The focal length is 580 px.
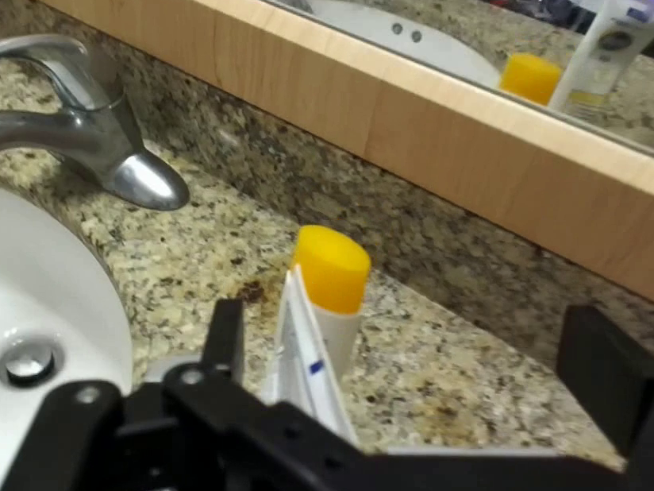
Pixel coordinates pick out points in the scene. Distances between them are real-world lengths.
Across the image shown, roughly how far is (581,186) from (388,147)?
0.11 metres

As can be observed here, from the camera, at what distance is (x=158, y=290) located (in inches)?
14.90

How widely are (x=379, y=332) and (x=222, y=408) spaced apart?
0.925 feet

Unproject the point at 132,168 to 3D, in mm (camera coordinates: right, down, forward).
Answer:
(-149, -59, 439)

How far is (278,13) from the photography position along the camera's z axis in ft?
1.21

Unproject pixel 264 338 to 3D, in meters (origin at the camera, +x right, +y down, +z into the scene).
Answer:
(-0.039, 0.057, 0.359)

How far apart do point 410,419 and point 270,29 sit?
251 mm

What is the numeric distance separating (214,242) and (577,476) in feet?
1.15

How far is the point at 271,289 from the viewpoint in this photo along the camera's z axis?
0.40m

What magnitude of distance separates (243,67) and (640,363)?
327mm

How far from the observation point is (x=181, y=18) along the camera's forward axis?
15.93 inches

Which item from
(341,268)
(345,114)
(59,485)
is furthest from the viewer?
(345,114)

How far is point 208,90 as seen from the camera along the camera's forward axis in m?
0.43

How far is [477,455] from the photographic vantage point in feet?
0.32

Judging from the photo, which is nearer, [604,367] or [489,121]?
[604,367]

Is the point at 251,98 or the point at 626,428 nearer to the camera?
the point at 626,428

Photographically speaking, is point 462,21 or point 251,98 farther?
point 462,21

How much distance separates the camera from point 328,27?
35.8 centimetres

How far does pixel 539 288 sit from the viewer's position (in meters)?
0.36

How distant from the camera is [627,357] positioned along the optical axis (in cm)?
13.2

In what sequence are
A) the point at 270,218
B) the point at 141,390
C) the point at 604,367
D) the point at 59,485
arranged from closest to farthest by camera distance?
the point at 59,485 → the point at 141,390 → the point at 604,367 → the point at 270,218

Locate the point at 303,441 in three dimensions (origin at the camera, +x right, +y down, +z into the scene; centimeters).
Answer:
(-0.4, 3.0, 8.9)

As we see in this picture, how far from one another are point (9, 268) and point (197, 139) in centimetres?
18.2
